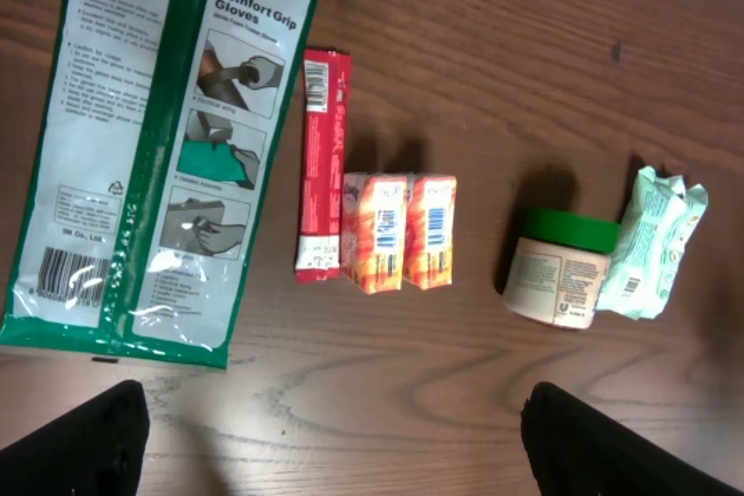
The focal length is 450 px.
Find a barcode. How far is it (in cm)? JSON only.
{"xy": [71, 272], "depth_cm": 26.7}
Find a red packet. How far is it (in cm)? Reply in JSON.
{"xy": [326, 64], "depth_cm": 29.6}
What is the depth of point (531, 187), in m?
0.37
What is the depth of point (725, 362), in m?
0.49
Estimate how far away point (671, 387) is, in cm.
47.3
